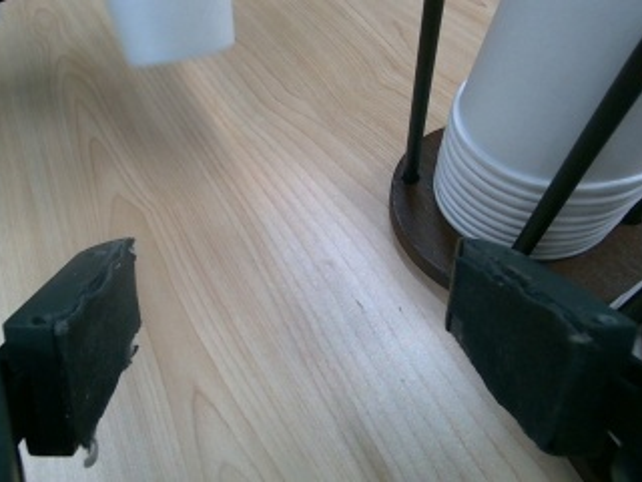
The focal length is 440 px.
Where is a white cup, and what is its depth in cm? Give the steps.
Pixel: (171, 31)
Endpoints: (117, 33), (233, 33)
Size in pixels = 233 − 117 = 116 px
Physical size ≈ 5.4 cm
Distance = focal length × physical size ÷ size in pixels = 440 × 5.4 ÷ 116 = 20.5 cm
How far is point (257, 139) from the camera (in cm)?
26.3
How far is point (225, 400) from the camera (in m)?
0.180
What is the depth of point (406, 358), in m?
0.178
